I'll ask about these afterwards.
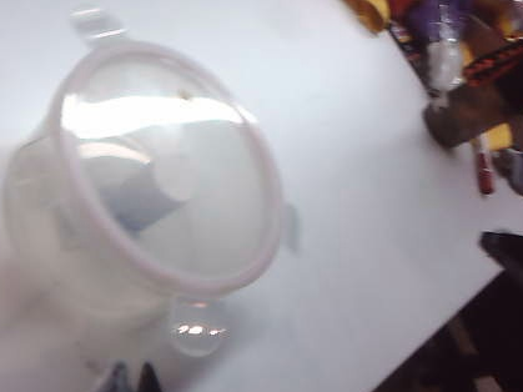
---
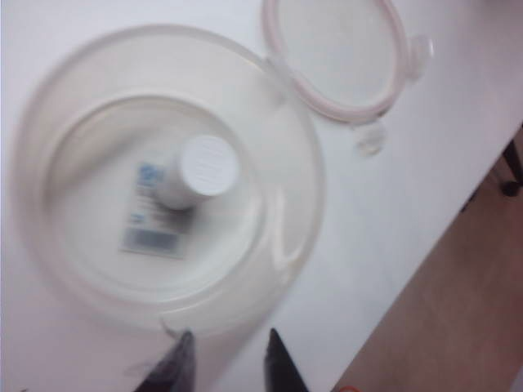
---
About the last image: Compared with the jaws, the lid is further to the right in the image.
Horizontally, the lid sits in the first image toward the left.
